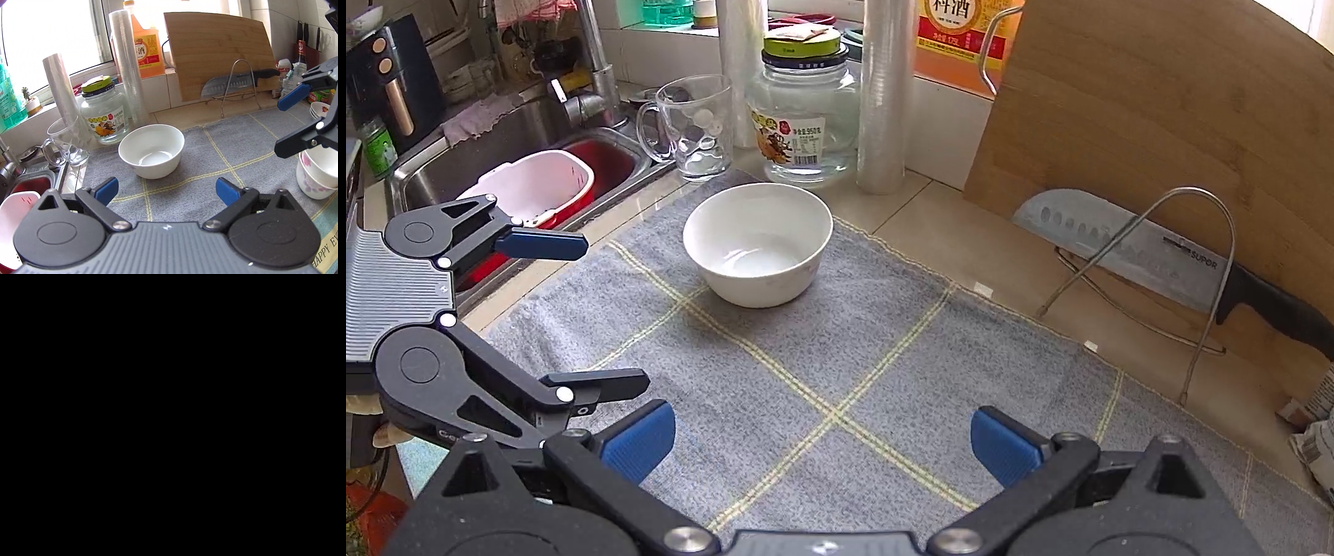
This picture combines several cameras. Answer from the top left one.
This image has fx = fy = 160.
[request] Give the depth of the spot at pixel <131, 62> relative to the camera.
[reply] 32.4 cm
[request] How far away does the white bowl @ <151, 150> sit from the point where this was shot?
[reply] 31.0 cm
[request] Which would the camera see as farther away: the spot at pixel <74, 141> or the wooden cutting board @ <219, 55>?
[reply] the wooden cutting board @ <219, 55>
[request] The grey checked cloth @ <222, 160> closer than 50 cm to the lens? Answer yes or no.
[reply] yes
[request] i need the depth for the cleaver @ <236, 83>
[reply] 37.6 cm
